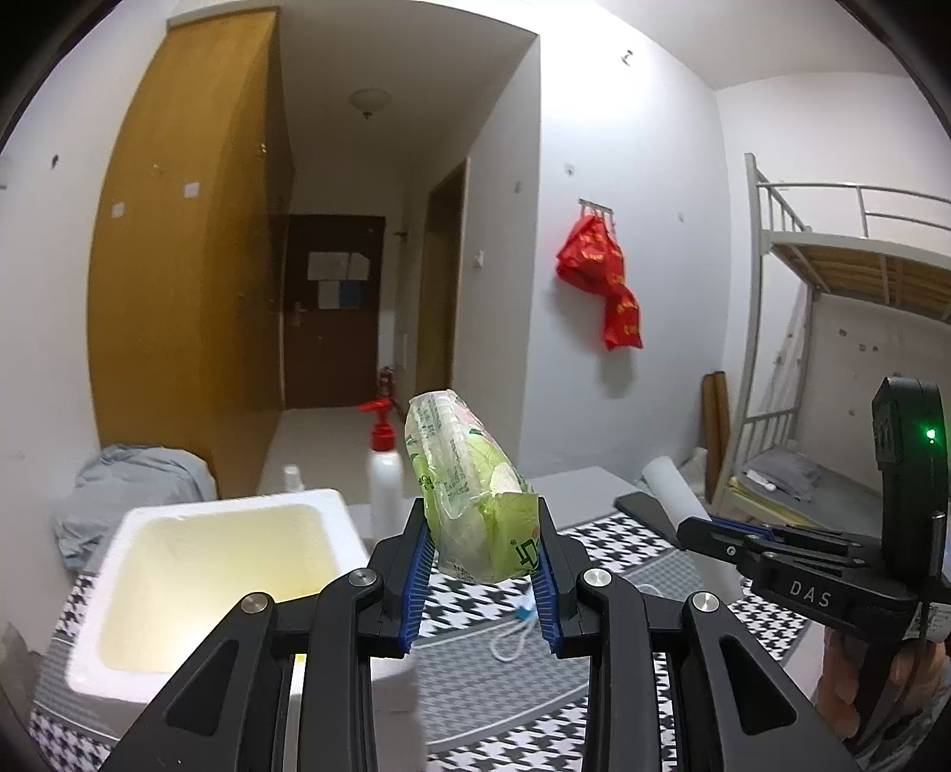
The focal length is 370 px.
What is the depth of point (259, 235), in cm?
185.7
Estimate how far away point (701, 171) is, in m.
1.63
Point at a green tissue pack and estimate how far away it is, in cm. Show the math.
Pixel: (471, 488)
Edges: (423, 498), (517, 473)
Apparent span = sqrt((517 - 423)^2 + (498 - 473)^2) = 97 px
Actual span ≈ 2.9 cm
Distance = focal length * actual span / apparent span = 370 * 2.9 / 97 = 11.1 cm
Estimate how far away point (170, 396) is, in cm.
101.9
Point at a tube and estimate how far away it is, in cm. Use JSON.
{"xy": [671, 494], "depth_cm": 19.8}
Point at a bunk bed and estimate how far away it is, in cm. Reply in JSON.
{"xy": [756, 297], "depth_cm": 105.6}
